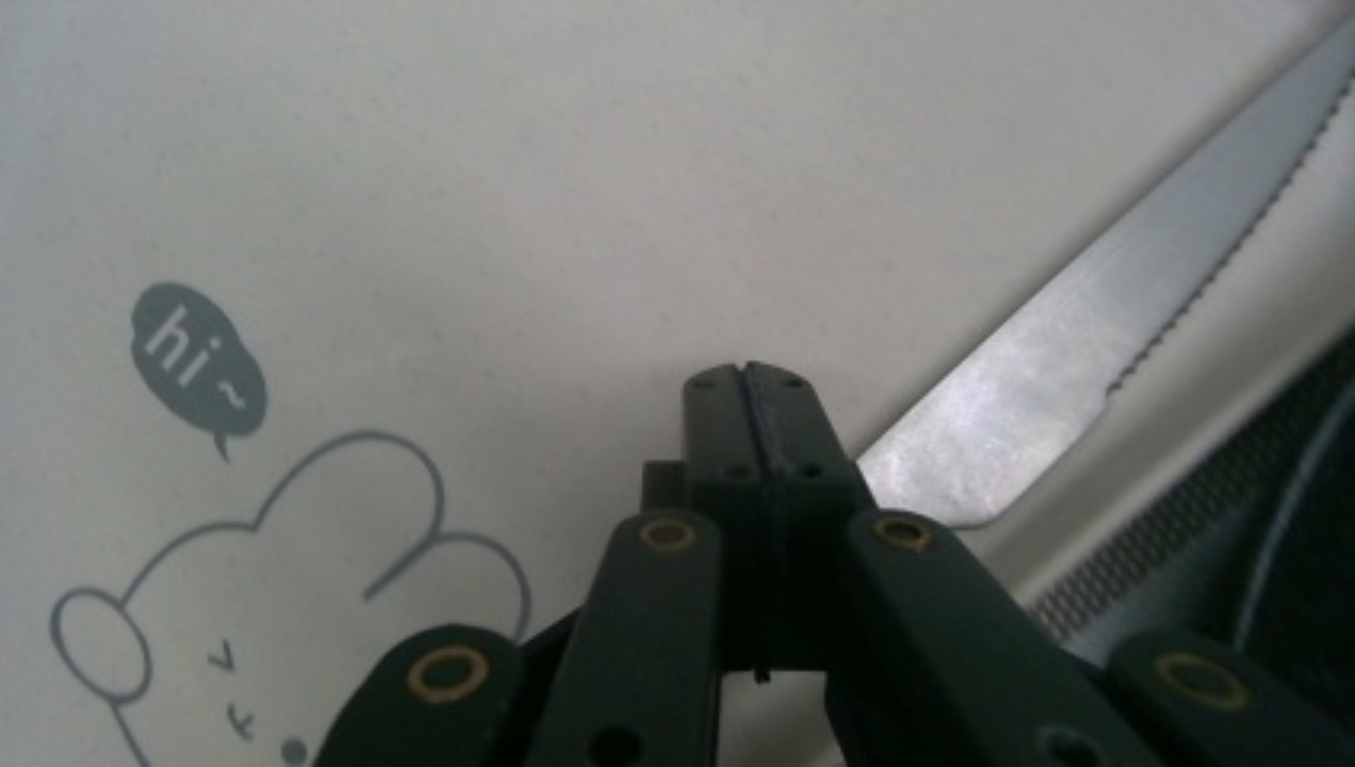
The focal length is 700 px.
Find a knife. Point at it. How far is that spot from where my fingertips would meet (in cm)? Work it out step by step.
Where the fingertips would meet: at (731, 423), depth ≈ 11.2 cm
Knife: at (1008, 410), depth ≈ 11.0 cm
Forward = object depth − fingertip depth = 11.0 − 11.2 = -0.2 cm
Right of the fingertips ≈ 4.4 cm
Down from the fingertips ≈ -0.2 cm
Distance = √(forward² + right² + down²) = √((-0.2)² + 4.4² + (-0.2)²) = 4.4 cm
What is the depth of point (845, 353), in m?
0.11
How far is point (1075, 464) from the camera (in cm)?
10.7
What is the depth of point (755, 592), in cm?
7.7
